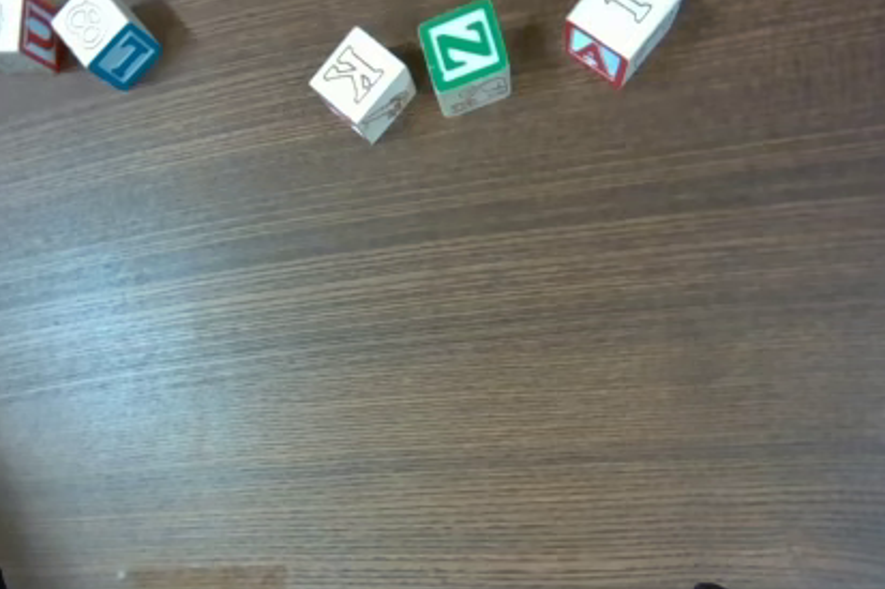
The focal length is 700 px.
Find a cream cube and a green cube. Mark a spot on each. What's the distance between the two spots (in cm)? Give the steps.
Cream cube: at (363, 82), depth ≈ 28.0 cm
Green cube: at (463, 35), depth ≈ 27.0 cm
Gap in the image plane ≈ 4.1 cm
Depth gap = 28.0 - 27.0 = 1.0 cm
Straight-line distance = sqrt(gap in the image plane^2 + depth gap^2) = sqrt(4.1^2 + 1.0^2) = 4.2 cm
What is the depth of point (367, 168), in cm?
31.0
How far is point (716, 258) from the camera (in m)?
0.28
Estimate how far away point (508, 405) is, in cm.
29.6
